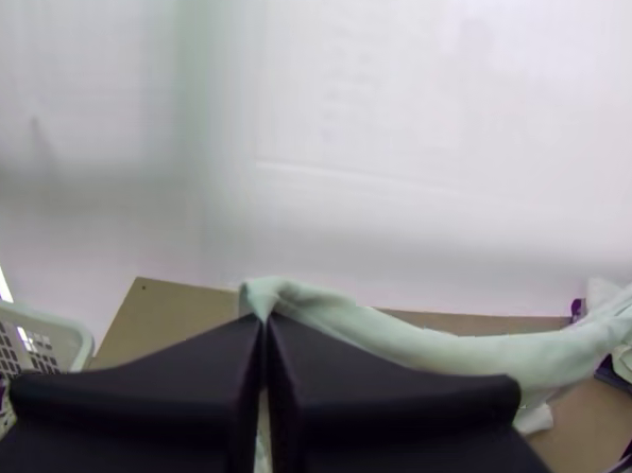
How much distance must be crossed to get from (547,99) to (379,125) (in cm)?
31.7

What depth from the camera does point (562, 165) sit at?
575mm

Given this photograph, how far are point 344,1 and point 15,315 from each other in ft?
2.377

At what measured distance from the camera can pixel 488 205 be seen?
60.8 cm

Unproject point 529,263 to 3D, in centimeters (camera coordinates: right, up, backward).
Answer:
(46.0, -5.9, -68.8)

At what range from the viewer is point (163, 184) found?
54.5cm

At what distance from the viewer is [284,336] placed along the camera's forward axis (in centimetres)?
8.2

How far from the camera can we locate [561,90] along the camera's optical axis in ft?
1.632

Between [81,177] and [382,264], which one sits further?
[382,264]

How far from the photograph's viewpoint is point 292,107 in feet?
1.641

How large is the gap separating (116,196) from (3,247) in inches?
13.96

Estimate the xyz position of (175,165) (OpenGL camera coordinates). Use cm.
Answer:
(-21.5, 11.0, -53.1)

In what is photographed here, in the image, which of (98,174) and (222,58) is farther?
(98,174)

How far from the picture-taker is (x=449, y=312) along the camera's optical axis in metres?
0.735

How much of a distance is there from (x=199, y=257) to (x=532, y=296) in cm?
73.2

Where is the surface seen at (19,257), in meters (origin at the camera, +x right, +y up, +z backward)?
(-0.632, -0.051, -0.600)

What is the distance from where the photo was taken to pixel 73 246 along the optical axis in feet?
1.952

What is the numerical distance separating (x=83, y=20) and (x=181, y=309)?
1.604 feet

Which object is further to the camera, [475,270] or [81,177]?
[475,270]

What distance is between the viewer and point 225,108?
49.2cm

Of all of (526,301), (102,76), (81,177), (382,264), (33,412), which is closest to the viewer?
(33,412)

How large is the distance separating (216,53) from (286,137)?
0.160m

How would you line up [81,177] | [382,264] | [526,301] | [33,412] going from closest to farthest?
[33,412], [81,177], [382,264], [526,301]
